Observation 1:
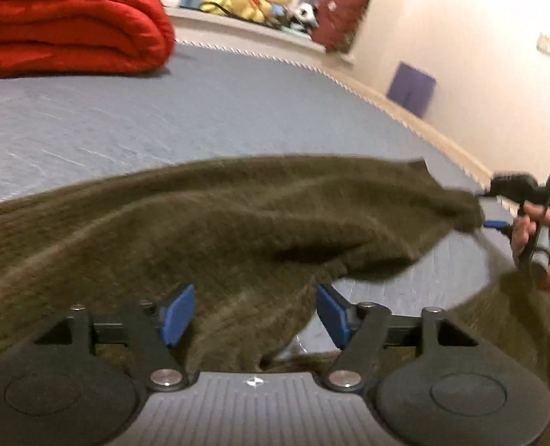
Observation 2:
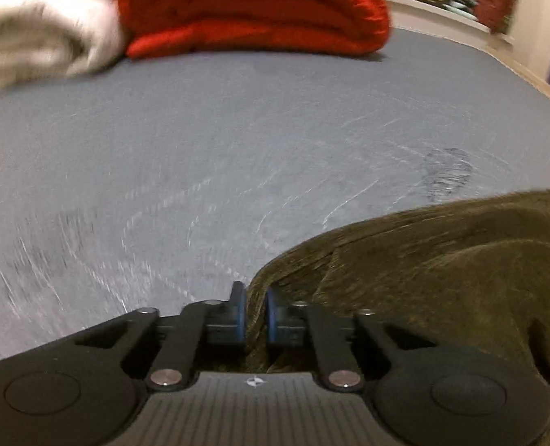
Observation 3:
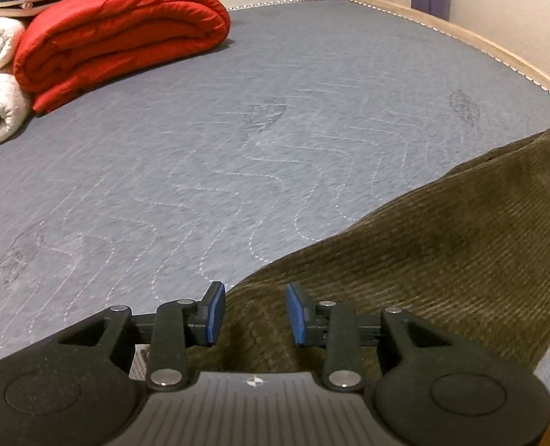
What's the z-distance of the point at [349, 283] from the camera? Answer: About 0.25 m
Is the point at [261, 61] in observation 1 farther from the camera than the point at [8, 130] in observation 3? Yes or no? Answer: Yes
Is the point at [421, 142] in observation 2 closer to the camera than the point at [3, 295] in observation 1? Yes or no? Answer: No
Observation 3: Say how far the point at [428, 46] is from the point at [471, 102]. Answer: About 0.40 m
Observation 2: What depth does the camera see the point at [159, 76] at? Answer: About 0.48 m
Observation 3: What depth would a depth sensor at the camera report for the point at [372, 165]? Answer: About 0.39 m
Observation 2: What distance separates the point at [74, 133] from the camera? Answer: About 0.34 m
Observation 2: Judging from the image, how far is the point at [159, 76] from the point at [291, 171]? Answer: About 0.36 m
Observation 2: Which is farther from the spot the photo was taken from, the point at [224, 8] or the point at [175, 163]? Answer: The point at [224, 8]
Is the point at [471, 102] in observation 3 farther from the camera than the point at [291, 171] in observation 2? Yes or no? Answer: Yes
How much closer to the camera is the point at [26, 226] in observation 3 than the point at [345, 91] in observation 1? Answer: 0.84 m
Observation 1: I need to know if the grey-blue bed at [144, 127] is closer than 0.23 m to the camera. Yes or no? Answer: No
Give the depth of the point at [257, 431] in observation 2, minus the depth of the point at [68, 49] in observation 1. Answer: -0.42 m
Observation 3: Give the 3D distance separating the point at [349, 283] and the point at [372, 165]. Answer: About 0.20 m
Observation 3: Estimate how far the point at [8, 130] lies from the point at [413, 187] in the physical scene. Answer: About 0.90 m
